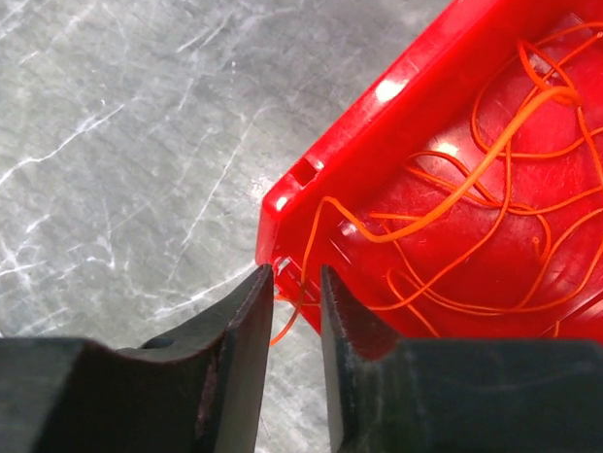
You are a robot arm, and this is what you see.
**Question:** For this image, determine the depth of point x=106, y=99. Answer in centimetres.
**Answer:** 24.5 centimetres.

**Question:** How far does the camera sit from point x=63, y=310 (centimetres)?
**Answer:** 26.9 centimetres.

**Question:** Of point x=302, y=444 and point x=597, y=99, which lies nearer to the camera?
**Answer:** Point x=597, y=99.

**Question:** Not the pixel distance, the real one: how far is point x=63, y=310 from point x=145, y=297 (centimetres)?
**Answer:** 7.5 centimetres.

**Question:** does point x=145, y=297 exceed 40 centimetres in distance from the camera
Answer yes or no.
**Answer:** No.

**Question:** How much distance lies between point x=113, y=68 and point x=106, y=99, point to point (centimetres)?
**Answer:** 2.0 centimetres.

